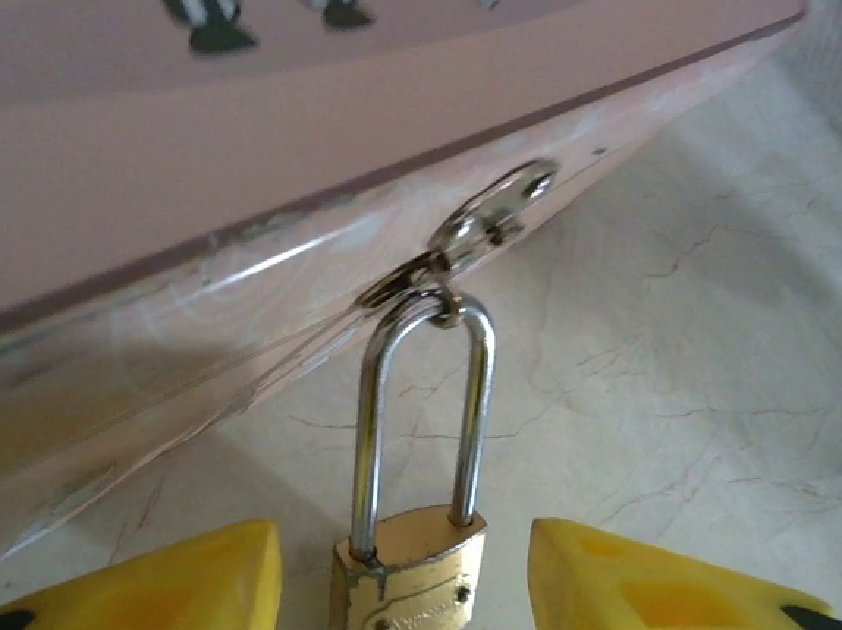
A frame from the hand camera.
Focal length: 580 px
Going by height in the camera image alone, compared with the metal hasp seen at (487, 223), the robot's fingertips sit lower.
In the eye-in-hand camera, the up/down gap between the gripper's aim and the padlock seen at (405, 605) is 1.7cm down.
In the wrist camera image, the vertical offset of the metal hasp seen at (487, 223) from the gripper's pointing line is 5.1cm up.
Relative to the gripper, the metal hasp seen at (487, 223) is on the right.
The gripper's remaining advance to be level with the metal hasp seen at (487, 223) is 1.1cm.
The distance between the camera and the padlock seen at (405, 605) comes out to 10.3cm.
